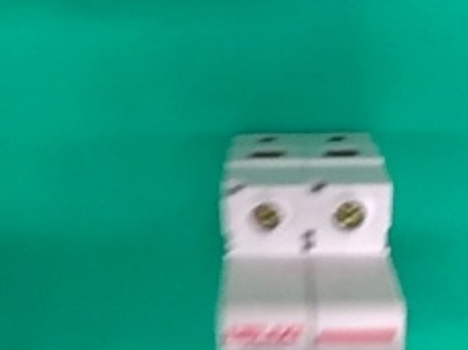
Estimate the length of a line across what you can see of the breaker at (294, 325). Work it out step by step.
Physical size ≈ 3.6 cm
Edge pixels: (217, 325), (404, 325)
Apparent size = 404 − 217 = 187 px
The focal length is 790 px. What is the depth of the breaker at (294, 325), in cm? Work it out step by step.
Depth = focal length × physical size / apparent size = 790 × 3.6 / 187 = 15.2 cm
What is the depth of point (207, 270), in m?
0.223
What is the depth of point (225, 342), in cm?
15.5
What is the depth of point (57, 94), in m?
0.206
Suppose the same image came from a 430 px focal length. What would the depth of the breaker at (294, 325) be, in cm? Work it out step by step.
Depth = focal length × physical size / apparent size = 430 × 3.6 / 187 = 8.3 cm
